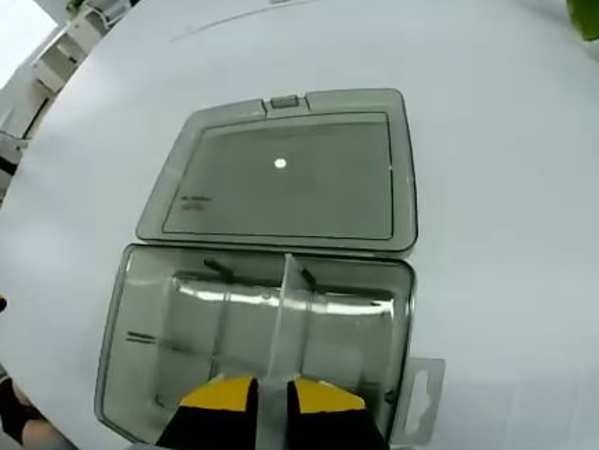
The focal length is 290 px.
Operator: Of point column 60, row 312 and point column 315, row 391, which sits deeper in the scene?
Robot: point column 60, row 312
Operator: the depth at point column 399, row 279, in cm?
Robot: 11.8 cm
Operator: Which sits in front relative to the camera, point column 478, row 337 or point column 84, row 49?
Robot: point column 478, row 337
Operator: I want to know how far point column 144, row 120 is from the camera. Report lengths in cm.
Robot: 29.6 cm
